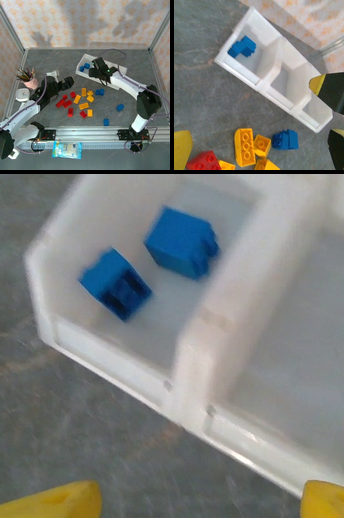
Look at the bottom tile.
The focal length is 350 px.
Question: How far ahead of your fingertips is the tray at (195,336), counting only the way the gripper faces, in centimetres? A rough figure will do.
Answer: Something like 9 cm.

